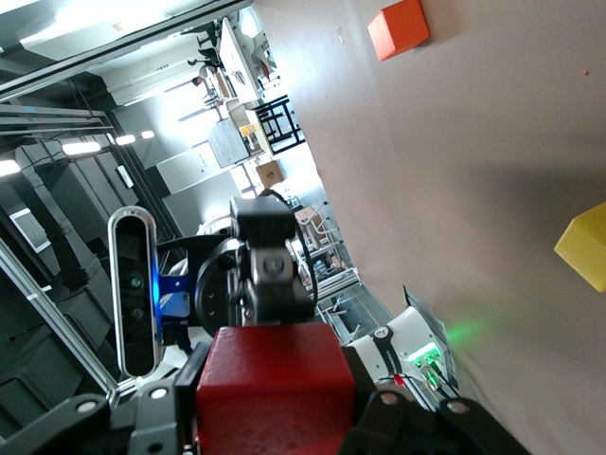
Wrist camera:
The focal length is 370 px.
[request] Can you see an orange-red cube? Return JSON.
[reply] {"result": true}
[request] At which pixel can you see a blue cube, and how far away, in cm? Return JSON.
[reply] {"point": null, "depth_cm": null}
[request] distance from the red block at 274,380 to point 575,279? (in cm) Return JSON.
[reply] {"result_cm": 39.6}
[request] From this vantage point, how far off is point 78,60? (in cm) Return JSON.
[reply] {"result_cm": 112.8}
